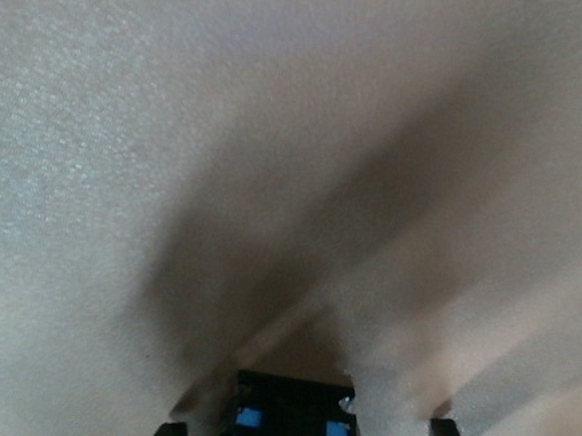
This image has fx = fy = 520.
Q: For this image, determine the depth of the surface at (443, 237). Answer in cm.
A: 11.1 centimetres
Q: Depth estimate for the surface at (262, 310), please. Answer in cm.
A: 12.6 centimetres
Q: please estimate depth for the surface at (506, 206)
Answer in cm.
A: 10.5 centimetres
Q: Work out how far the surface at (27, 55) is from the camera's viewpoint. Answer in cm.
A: 9.8 centimetres
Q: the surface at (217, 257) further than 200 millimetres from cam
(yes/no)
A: No
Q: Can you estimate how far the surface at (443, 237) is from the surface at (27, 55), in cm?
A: 8.7 centimetres
